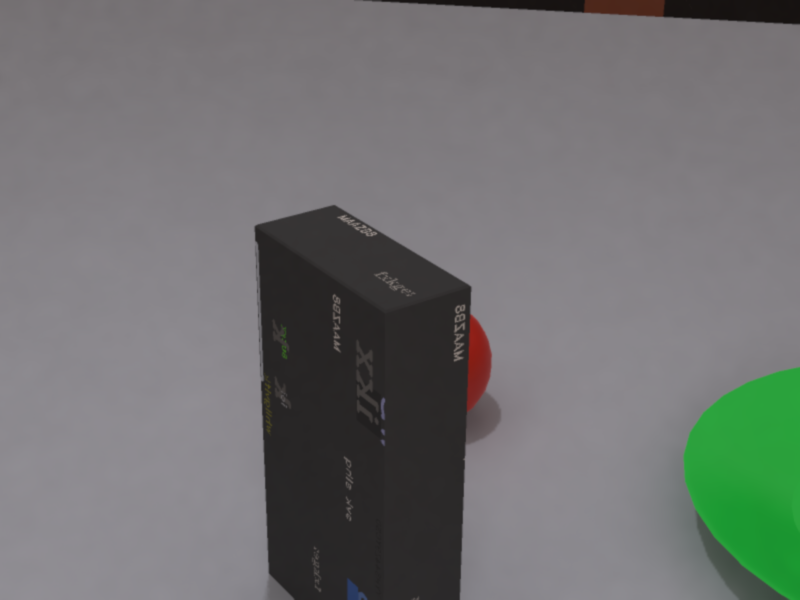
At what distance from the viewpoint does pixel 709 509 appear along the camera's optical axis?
2.054ft

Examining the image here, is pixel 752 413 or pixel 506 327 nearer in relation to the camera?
pixel 752 413

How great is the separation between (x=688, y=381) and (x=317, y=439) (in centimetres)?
30.2

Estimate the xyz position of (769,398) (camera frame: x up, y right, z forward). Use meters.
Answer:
(-0.051, 0.192, 0.720)

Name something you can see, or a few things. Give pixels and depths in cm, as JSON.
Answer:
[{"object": "box", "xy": [360, 411], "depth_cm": 50.8}]

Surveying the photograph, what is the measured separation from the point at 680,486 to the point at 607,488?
3.6 cm

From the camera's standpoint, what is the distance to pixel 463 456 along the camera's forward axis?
0.526 m

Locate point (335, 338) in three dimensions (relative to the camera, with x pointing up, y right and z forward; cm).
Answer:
(-1.4, -2.4, 50.9)

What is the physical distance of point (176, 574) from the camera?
61.6cm

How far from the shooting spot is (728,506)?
637 millimetres

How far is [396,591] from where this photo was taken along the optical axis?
1.749 feet

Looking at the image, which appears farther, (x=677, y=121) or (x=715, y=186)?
(x=677, y=121)

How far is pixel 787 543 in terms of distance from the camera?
628 mm

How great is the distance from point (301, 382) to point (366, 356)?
56mm

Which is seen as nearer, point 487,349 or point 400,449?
point 400,449

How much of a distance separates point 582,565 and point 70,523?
0.239 m

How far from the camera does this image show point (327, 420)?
20.91 inches

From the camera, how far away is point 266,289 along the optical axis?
54.6 cm
